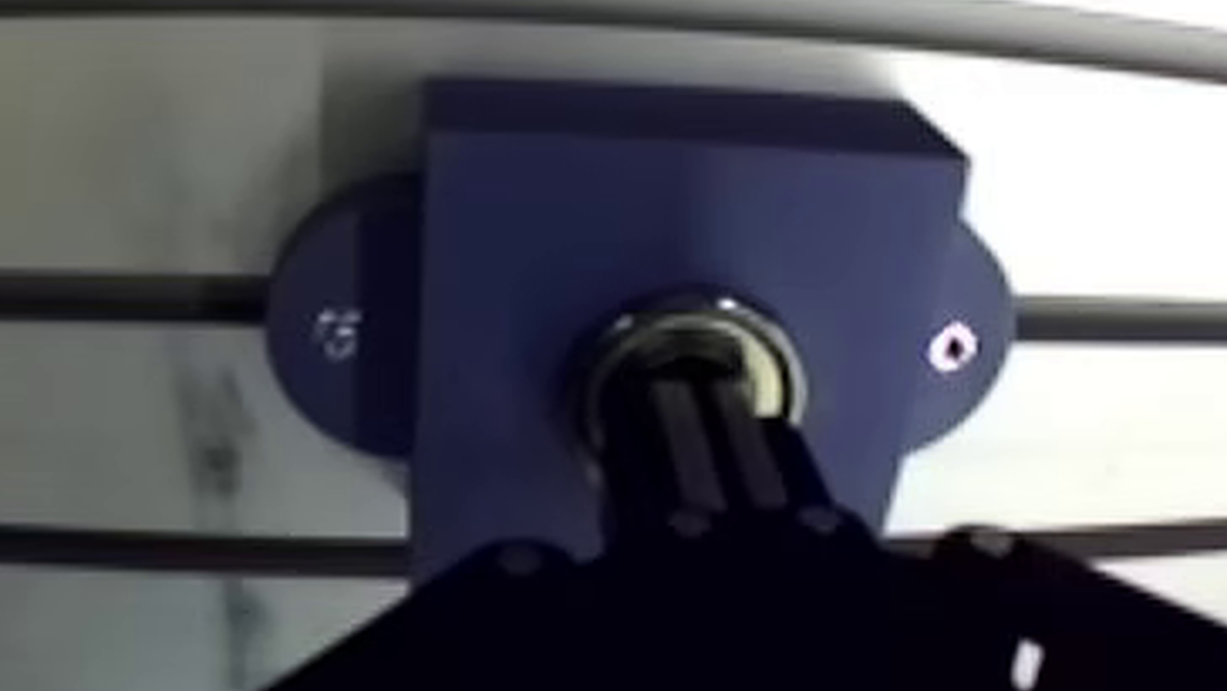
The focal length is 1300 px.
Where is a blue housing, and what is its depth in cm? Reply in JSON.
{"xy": [527, 220], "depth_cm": 16.9}
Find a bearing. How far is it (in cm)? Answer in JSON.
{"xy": [763, 348], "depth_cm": 17.5}
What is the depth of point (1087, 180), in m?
0.20
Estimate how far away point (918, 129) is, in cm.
17.7
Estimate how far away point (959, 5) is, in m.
0.19
